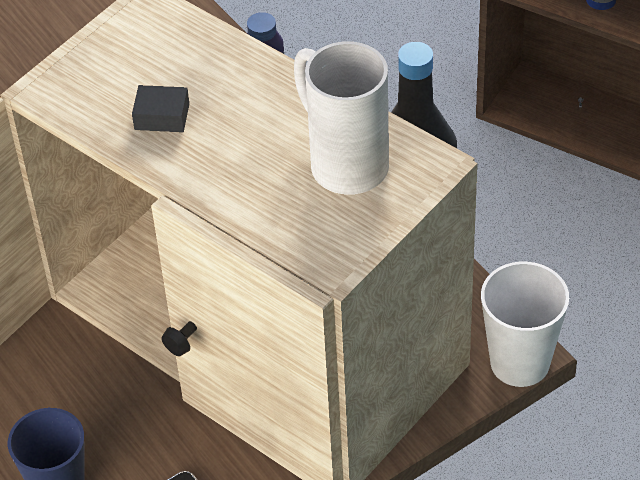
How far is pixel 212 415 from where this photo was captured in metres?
1.75

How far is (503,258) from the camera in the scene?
307.0cm

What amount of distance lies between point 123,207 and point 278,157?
33.2 cm

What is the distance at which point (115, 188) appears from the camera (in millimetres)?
1846

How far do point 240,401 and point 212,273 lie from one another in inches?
6.79

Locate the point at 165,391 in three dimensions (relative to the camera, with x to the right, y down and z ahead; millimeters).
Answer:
(-146, 143, 1784)

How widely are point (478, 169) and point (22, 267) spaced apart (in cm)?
151.6

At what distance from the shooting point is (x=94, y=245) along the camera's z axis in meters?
1.86

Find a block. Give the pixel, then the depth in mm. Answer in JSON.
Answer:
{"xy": [160, 108], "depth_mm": 1600}

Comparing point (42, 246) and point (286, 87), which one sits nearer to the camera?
point (286, 87)

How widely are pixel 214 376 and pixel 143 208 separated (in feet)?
0.91

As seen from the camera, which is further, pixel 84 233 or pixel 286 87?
pixel 84 233

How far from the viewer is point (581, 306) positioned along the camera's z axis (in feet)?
9.85

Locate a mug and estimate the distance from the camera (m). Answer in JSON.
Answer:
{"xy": [345, 122], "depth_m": 1.490}

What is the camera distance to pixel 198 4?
2.12m

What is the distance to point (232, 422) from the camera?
1.73 meters

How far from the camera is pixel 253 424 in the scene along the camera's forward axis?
1704mm

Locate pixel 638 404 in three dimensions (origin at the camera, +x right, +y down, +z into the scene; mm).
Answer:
(485, 251, 2876)

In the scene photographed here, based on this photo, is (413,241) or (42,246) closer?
(413,241)
